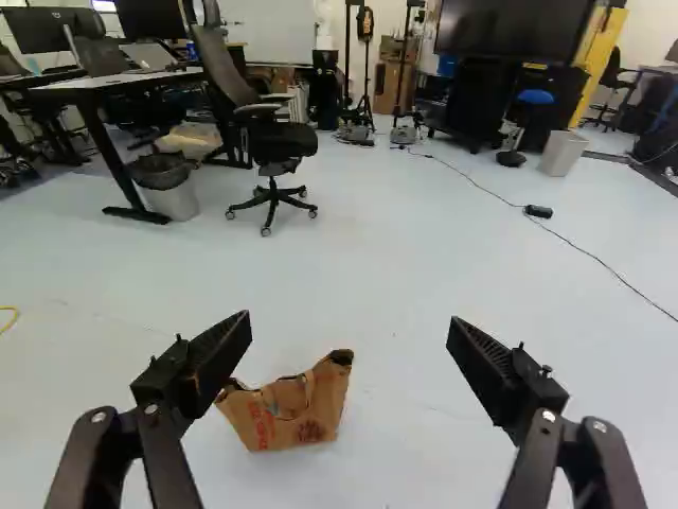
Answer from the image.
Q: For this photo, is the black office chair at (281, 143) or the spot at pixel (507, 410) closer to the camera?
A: The spot at pixel (507, 410).
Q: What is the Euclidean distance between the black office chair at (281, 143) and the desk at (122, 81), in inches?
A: 29.7 in.
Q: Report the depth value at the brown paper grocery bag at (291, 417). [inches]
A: 29.7 in.
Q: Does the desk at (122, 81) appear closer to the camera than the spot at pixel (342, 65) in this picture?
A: Yes.
